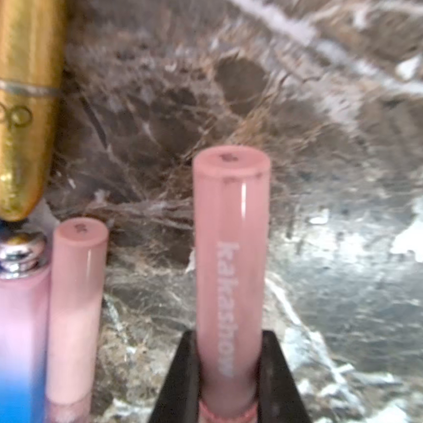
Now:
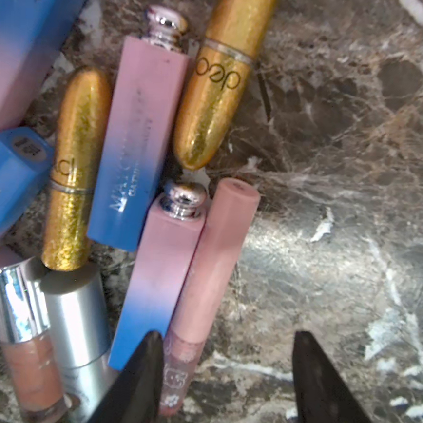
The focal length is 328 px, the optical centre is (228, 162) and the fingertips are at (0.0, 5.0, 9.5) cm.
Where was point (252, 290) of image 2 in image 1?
[137, 331]
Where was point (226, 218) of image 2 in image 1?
[65, 268]
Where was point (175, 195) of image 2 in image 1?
[1, 254]
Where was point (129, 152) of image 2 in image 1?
out of view
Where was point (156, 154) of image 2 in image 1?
out of view
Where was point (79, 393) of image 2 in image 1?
out of view
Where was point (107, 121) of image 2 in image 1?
out of view
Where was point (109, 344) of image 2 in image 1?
out of view
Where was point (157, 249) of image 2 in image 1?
out of view
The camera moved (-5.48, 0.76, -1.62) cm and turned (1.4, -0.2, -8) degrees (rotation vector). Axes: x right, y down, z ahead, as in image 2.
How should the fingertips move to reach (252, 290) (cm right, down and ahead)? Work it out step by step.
In image 1: (137, 331)
Lens distortion: small
With the camera's turn undone = (137, 331) rotated by (-1.4, 0.2, 8) degrees = (114, 327)
Disparity in x = 114 - 252 = -138 px
Pixels from centre = 114 - 228 = -114 px
Depth = (focal length * move right - pixels from centre * move ahead) / disparity = (328 * (-5.48) - (-114) * (-1.62)) / (-138) = (-1797.44 - 184.68) / (-138) = -1982.12 / (-138) = 14.4 cm
Right of the camera: about 1.0 cm
Down from the camera: about 5.2 cm
From the fingertips = (right, down, depth) - fingertips = (1.0, 5.2, 14.4) - (0.0, 5.0, 9.5) = (1.0, 0.2, 4.9) cm
Between the fingers? no
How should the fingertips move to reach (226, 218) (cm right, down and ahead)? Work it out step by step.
In image 1: (65, 268)
Lens distortion: small
With the camera's turn undone = (65, 268) rotated by (-1.4, 0.2, 8) degrees = (51, 253)
Disparity in x = 51 - 226 = -175 px
Pixels from centre = 51 - 228 = -177 px
Depth = (focal length * move right - pixels from centre * move ahead) / disparity = (328 * (-5.48) - (-177) * (-1.62)) / (-175) = (-1797.44 - 286.74) / (-175) = -2084.18 / (-175) = 11.9 cm
Right of the camera = (x - centre x) * depth / focal length = (226 - 228) * 11.9 / 328 = -0.1 cm
Down from the camera = (y - centre y) * depth / focal length = (218 - 162) * 11.9 / 328 = 2.0 cm
From the fingertips = (right, down, depth) - fingertips = (-0.1, 2.0, 11.9) - (0.0, 5.0, 9.5) = (-0.1, -3.0, 2.4) cm
Between the fingers? no
